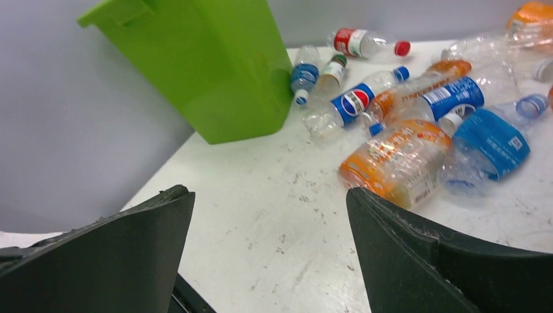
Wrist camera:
Suppose the bottle @ [490, 150] and a cup placed at the exact middle of the image trade positions. Which way does the cup travel, right or left?
right
After the wrist spins the camera 360 degrees about its viewing axis, where does the bottle @ [490, 150] appear, right or left?
right
